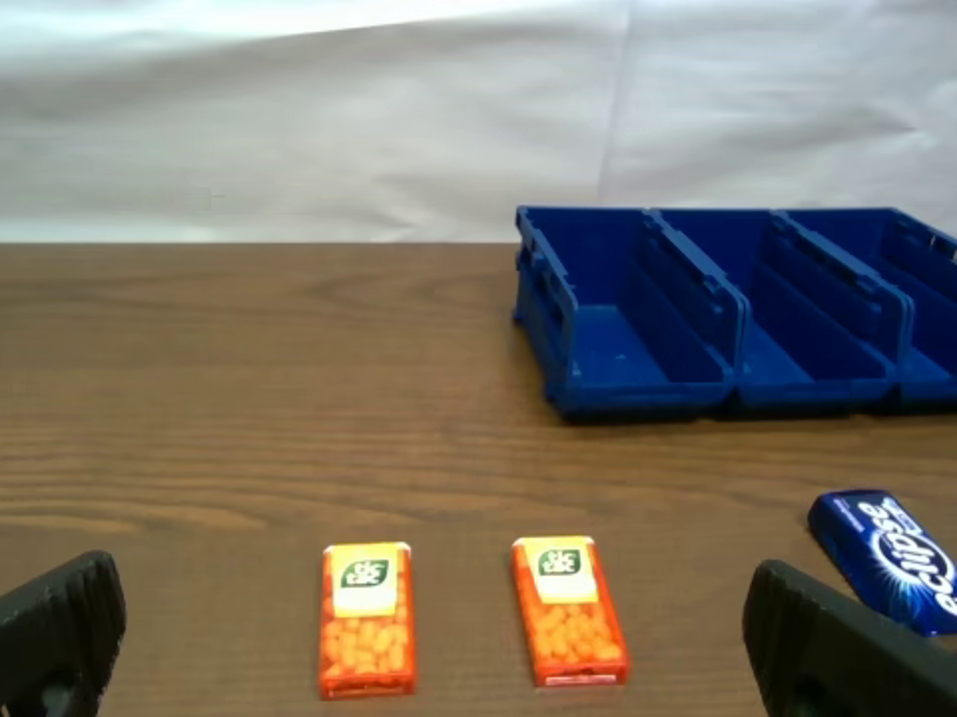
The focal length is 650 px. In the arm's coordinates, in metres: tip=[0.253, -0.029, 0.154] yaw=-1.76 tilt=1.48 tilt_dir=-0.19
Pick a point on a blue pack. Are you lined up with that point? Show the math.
Blue pack: pixel (910, 584)
Going straight down, the gripper lands: below the picture
Offset right in the picture ≈ 0.202 m
Offset up in the picture ≈ 0.128 m
Picture right, in the arm's axes = (cos(yaw), sin(yaw)) = (cos(-1.76), sin(-1.76)) = (-0.188, -0.982)
Picture up, in the arm's axes = (-sin(yaw), cos(yaw)) = (0.982, -0.188)
Move = offset right × picture right + offset up × picture up = 0.202 × (-0.188, -0.982) + 0.128 × (0.982, -0.188) = (0.088, -0.222) m
New position = tip + move = (0.253, -0.029) + (0.088, -0.222) = (0.341, -0.251) m
Distance to move = √(0.088² + (-0.222)²) = 0.239 m
Lined up (within 0.02 m)? 0.239 ≥ 0.02, so no
